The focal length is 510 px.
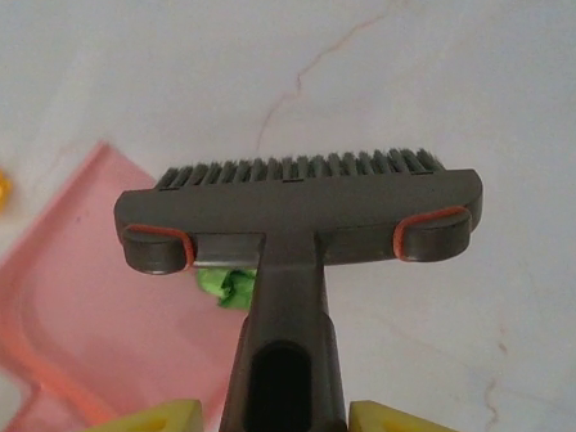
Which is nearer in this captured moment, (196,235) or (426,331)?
(196,235)

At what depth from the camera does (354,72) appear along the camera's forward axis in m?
0.301

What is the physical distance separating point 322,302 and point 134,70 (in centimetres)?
22.1

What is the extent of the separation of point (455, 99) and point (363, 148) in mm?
63

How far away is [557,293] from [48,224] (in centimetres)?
29.5

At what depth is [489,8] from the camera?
31.2 centimetres

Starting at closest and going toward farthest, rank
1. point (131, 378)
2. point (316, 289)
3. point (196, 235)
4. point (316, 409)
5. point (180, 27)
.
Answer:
point (316, 409), point (316, 289), point (196, 235), point (131, 378), point (180, 27)

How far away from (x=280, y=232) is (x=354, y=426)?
89 mm

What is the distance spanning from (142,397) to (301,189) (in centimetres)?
16.2

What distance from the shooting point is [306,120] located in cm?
29.6

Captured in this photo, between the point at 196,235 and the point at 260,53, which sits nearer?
the point at 196,235

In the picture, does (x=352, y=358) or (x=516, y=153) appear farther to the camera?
(x=516, y=153)

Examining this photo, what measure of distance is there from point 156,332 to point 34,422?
0.274ft

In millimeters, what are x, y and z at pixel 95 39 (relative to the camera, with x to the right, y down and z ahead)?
(-111, -102, 292)

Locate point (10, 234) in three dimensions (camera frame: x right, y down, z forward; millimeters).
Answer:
(-156, 10, 276)

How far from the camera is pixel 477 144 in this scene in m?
0.302

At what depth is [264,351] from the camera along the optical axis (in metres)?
0.101

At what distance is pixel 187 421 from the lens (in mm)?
78

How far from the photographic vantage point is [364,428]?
7.8 centimetres

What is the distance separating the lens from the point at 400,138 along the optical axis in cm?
29.9

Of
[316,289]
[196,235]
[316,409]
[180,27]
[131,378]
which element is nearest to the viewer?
[316,409]

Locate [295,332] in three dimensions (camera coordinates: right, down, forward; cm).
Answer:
(0.1, 2.5, 10.7)

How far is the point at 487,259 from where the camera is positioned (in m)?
0.295
